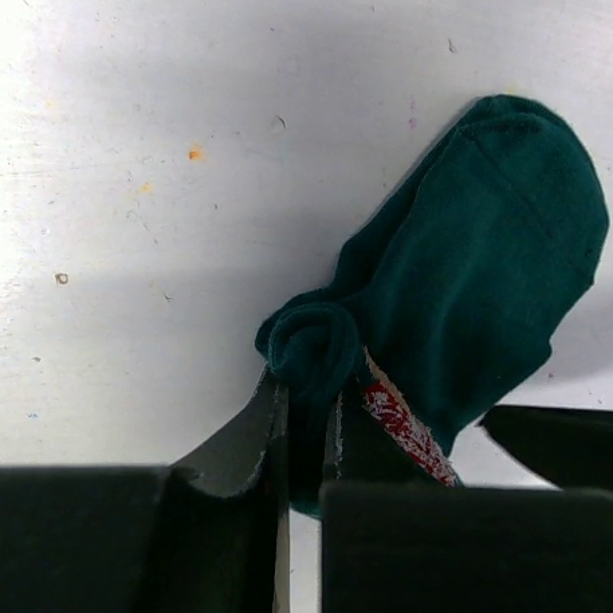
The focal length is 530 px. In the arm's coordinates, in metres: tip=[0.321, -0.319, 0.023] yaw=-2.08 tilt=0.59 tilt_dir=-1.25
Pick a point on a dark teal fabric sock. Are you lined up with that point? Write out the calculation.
Dark teal fabric sock: at (456, 285)
Spot straight below the gripper: (302, 355)
Offset right in the image ≈ 0.048 m
Offset up in the image ≈ 0.019 m
Image right, in the arm's axes = (cos(yaw), sin(yaw)) = (cos(-2.08), sin(-2.08)) = (-0.487, -0.873)
Image up, in the arm's axes = (-sin(yaw), cos(yaw)) = (0.873, -0.487)
Move = offset right × image right + offset up × image up = 0.048 × (-0.487, -0.873) + 0.019 × (0.873, -0.487) = (-0.007, -0.051) m
Goal = tip + move = (0.321, -0.319) + (-0.007, -0.051) = (0.314, -0.370) m
Length of the move = √((-0.007)² + (-0.051)²) = 0.051 m
Lined up (within 0.02 m)? 0.051 ≥ 0.02, so no
